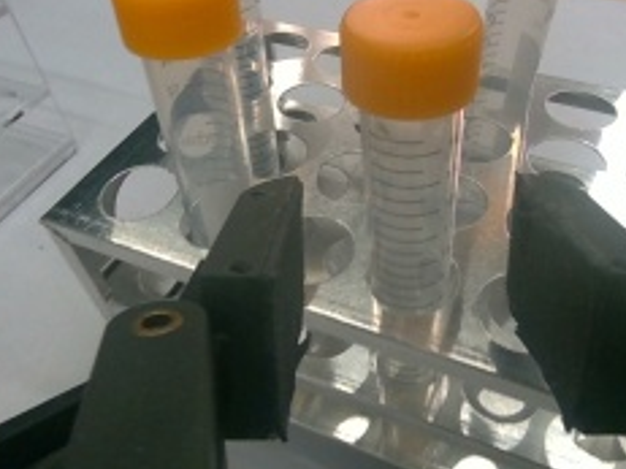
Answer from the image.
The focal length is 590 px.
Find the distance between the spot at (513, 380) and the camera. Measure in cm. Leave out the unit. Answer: 9.3
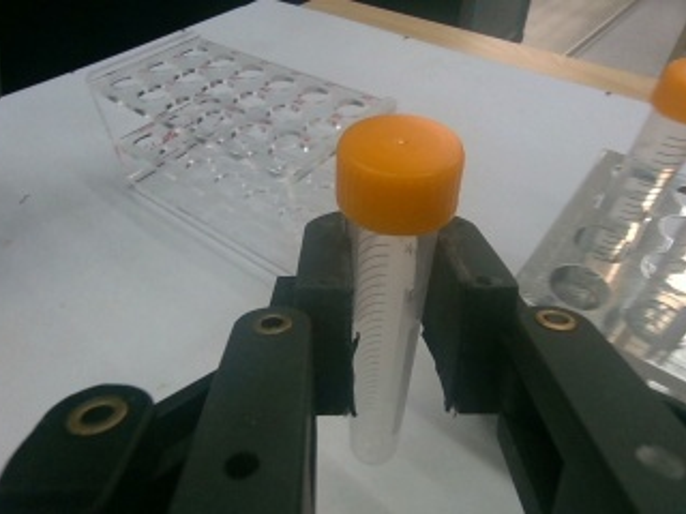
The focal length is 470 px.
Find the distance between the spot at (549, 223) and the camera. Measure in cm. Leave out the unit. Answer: 27.3
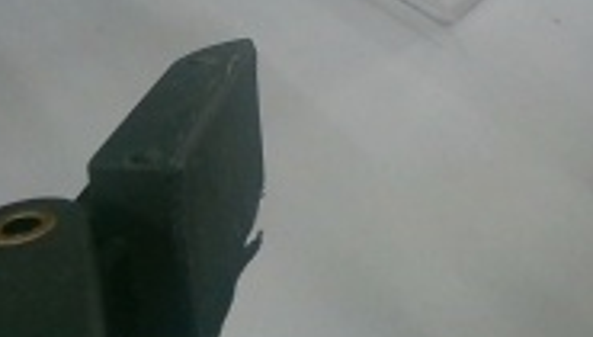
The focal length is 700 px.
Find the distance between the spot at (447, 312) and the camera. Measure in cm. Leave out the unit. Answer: 17.8
